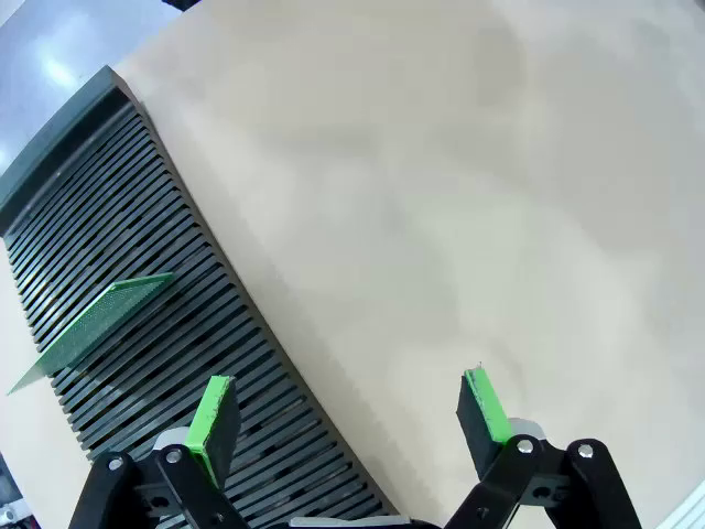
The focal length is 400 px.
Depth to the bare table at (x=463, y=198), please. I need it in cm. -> About 24.8 cm.
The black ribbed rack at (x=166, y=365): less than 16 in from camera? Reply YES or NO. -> YES
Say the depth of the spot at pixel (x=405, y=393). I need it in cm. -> That's 23.7 cm.
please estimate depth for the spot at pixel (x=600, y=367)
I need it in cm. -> That's 22.4 cm.
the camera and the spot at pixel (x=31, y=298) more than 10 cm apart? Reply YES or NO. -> YES
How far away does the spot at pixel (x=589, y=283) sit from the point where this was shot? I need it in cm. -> It's 23.2 cm away.
